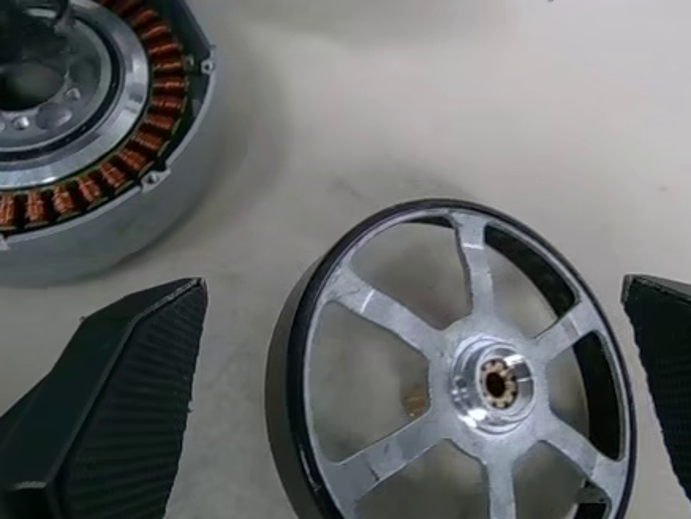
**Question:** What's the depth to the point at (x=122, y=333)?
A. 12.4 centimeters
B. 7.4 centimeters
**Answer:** B

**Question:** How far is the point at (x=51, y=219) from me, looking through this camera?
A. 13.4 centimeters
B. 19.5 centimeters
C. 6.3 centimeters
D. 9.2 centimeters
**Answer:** A

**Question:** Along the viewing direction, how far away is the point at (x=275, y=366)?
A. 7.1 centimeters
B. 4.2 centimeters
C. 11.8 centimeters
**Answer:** C

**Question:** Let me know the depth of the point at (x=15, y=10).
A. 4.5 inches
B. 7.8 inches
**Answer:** A

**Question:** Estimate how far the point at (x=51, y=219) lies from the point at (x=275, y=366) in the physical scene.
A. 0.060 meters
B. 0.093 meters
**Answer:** A

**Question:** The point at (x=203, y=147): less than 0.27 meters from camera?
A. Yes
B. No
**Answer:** A

